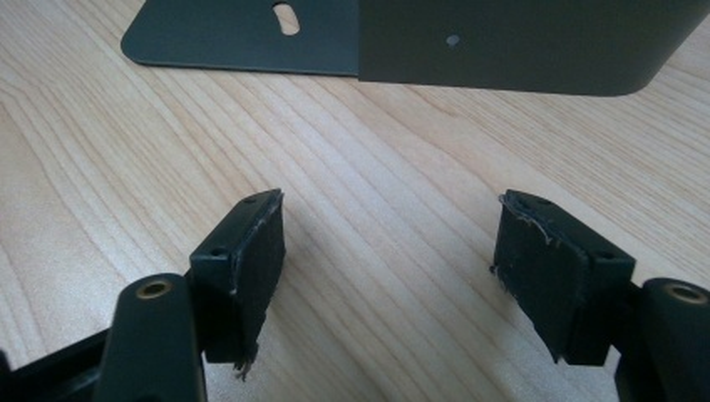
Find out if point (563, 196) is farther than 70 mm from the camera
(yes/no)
yes
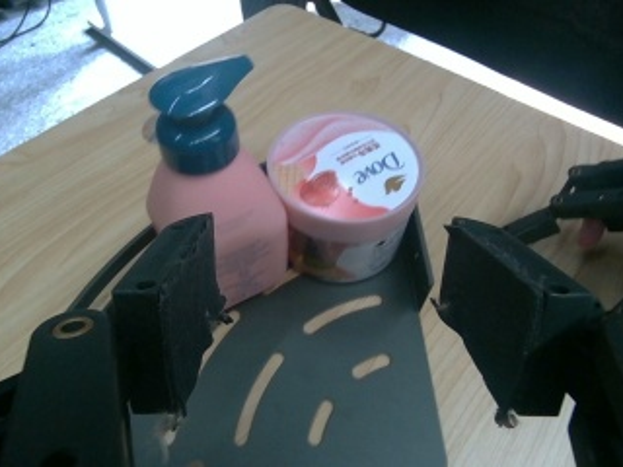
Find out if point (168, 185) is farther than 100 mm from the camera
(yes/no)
yes
